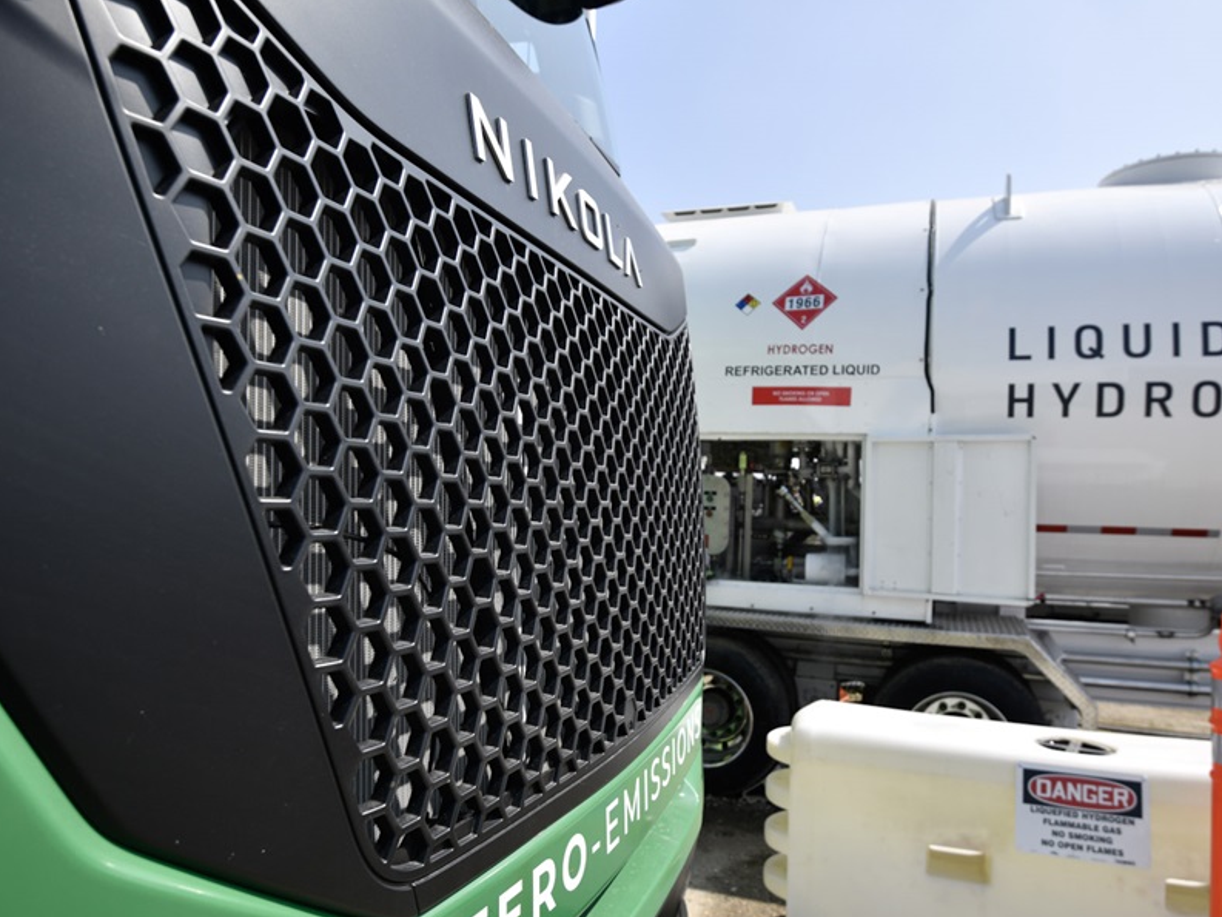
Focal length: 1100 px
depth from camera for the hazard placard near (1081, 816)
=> Its depth is about 293.3 centimetres.
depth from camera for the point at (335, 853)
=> Its depth is about 120.7 centimetres.
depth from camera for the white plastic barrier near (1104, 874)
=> Its depth is about 292.5 centimetres.
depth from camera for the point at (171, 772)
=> Its depth is about 109.2 centimetres.
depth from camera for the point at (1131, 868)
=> Its depth is about 290.4 centimetres.
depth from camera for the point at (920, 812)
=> Its depth is about 307.0 centimetres.
